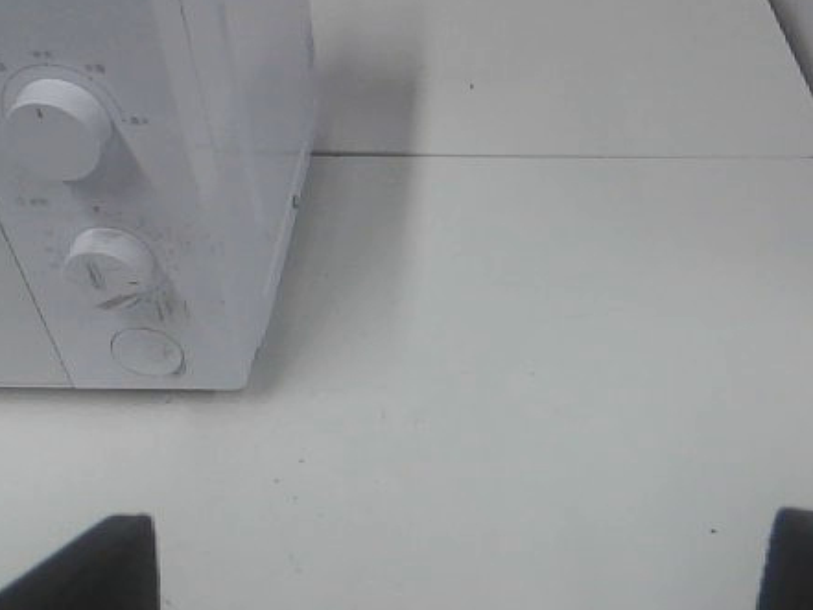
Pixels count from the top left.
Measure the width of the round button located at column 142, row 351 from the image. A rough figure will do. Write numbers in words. thirty-five millimetres
